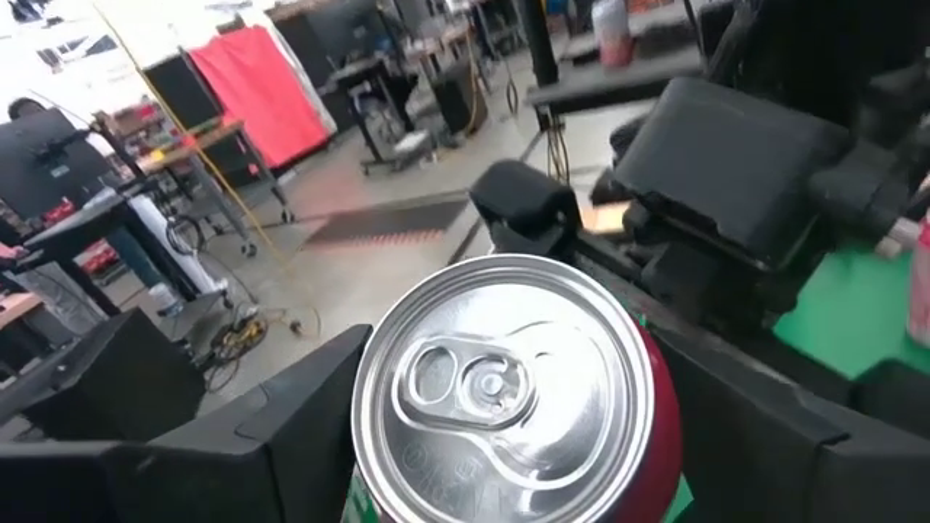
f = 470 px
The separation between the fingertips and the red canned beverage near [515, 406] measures 1.1 in.
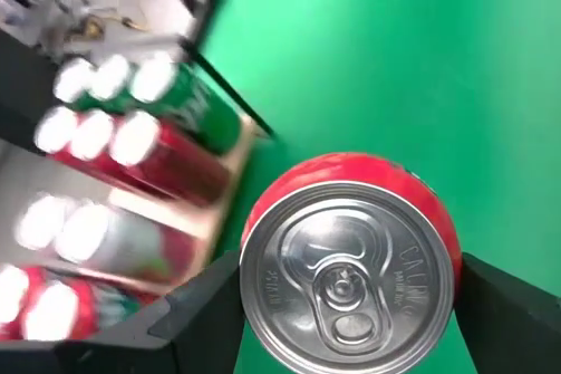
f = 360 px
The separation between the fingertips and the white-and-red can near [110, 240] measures 11.3 in.
